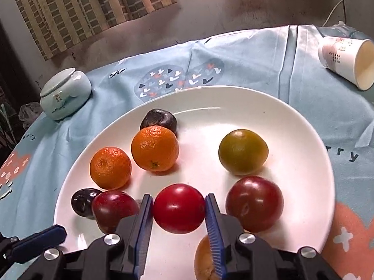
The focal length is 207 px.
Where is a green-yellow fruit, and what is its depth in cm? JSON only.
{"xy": [243, 151], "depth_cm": 15.6}
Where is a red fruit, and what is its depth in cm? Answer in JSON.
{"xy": [179, 208], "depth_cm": 11.1}
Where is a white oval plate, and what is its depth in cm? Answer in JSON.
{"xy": [300, 130], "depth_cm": 16.1}
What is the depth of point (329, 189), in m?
0.111
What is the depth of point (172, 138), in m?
0.191
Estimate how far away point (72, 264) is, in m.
0.065
